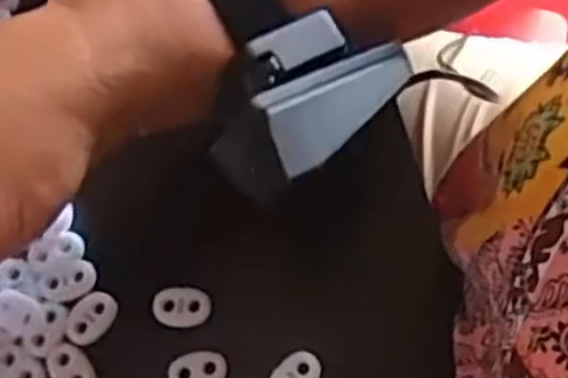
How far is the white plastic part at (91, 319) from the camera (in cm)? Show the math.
Endpoints: (111, 296), (70, 341)
Actual span ≈ 2.4 cm
Apparent span = √((111 − 70)² + (341 − 296)²) = 61 px
Focal length ≈ 880 px
Depth = focal length × actual span / apparent span = 880 × 2.4 / 61 = 34.6 cm
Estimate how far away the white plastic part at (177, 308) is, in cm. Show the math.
Endpoints: (151, 308), (212, 308)
Actual span ≈ 2.4 cm
Apparent span = 212 − 151 = 61 px
Depth = focal length × actual span / apparent span = 880 × 2.4 / 61 = 34.6 cm
